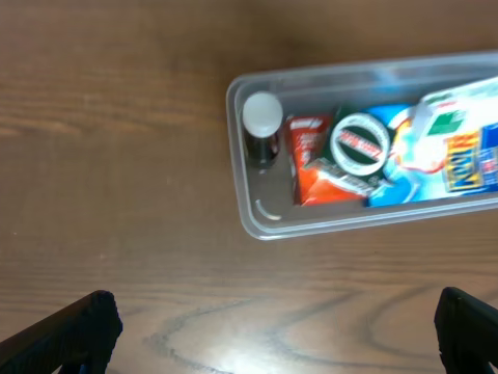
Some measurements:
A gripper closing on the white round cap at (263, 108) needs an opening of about 3 cm.
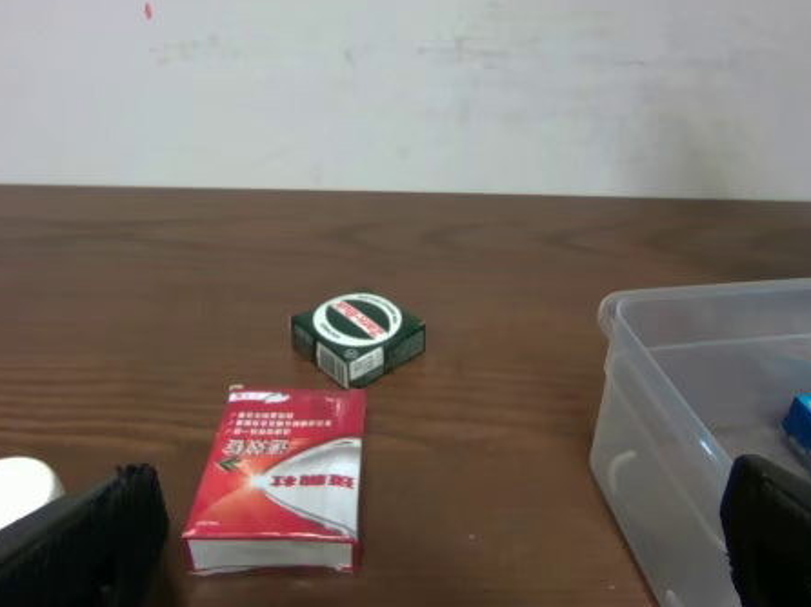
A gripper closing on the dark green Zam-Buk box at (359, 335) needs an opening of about 7 cm.
